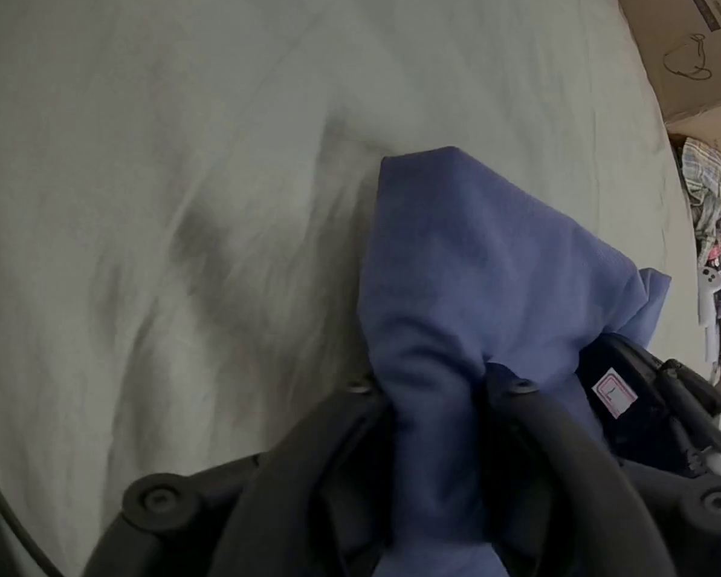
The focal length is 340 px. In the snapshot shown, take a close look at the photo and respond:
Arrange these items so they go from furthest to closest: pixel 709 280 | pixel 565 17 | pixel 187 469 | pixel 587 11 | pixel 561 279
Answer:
pixel 709 280, pixel 587 11, pixel 565 17, pixel 561 279, pixel 187 469

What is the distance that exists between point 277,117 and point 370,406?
9.7cm

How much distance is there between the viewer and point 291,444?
7.5 centimetres

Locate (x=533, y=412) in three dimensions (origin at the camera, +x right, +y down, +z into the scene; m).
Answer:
(0.040, 0.032, 0.074)

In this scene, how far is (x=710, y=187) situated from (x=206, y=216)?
86.1cm

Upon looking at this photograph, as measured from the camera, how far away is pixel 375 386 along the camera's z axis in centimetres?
9.5

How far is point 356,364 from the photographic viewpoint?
12.0cm

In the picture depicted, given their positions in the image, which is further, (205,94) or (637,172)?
(637,172)

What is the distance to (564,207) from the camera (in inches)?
7.64

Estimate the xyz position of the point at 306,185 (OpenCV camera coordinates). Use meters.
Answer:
(-0.019, -0.034, 0.113)

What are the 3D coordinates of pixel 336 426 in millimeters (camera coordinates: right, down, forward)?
(-7, 33, 80)

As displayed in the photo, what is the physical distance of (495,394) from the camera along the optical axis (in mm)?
85

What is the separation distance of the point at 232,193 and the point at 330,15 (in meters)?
0.093

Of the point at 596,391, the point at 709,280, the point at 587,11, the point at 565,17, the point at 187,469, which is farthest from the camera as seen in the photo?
the point at 709,280

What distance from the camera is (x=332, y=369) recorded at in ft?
0.381

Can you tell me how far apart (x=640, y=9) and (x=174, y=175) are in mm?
1047

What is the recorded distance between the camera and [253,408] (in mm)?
102

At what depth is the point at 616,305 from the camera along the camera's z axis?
13.7cm

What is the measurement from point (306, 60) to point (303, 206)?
0.060 metres

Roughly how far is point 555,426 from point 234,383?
8.7 cm

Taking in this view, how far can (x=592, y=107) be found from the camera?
0.240 m

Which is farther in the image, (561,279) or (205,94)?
(561,279)

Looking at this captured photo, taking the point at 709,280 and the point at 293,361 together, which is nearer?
the point at 293,361
